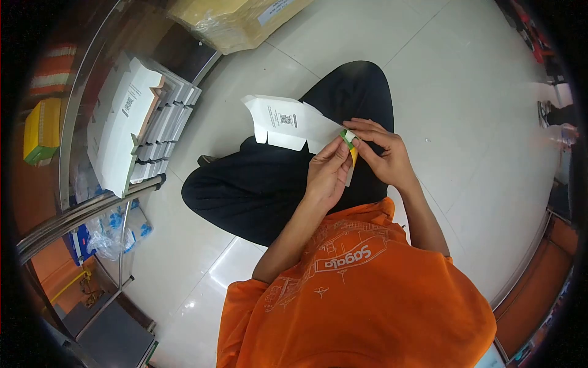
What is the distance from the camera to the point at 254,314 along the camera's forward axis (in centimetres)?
23.8

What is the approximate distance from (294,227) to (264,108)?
0.908ft

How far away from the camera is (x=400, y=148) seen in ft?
0.821

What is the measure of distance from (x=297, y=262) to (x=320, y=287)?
0.432ft

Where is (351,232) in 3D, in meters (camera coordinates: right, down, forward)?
(0.090, 0.076, 0.296)

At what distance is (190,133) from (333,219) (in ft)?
1.878

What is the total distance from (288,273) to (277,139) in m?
0.327

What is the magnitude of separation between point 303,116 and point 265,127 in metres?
0.120

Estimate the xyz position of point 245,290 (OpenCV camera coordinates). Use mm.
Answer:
(-103, 206, 319)

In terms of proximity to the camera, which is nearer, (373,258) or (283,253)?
(373,258)

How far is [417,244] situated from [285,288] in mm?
270

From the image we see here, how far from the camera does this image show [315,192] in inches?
12.25

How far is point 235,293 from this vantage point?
0.314m

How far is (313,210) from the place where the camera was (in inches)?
12.64

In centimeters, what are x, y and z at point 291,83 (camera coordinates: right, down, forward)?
(-1.8, -32.2, 52.9)

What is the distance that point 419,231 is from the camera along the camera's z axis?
0.292 meters

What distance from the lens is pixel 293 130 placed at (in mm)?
449

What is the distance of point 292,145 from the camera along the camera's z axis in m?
0.472

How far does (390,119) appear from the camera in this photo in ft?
1.278
